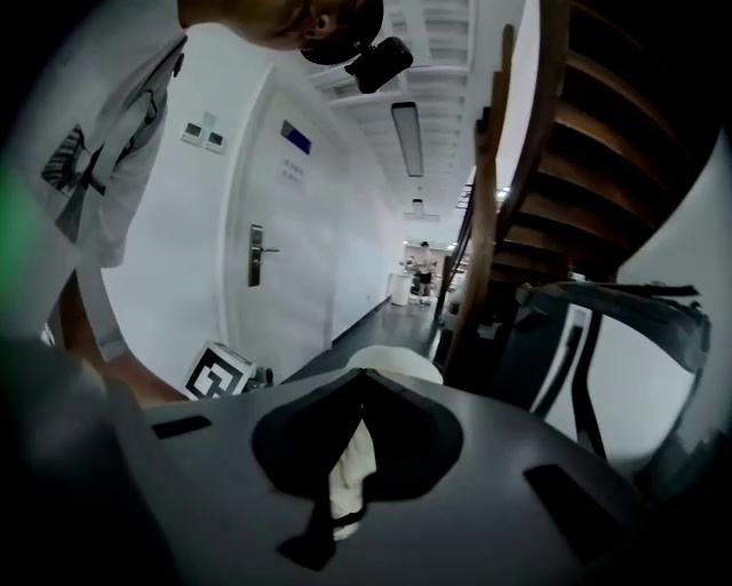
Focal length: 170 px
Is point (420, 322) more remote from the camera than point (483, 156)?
yes
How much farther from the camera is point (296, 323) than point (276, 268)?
0.9 ft
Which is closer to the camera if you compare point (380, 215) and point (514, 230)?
point (514, 230)
